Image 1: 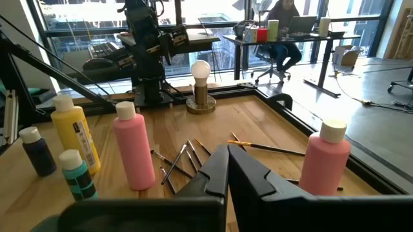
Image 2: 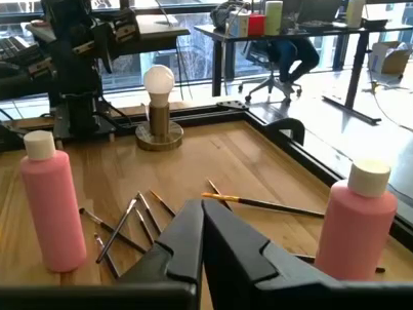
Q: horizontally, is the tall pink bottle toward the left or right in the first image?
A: left
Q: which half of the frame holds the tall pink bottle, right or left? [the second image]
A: left
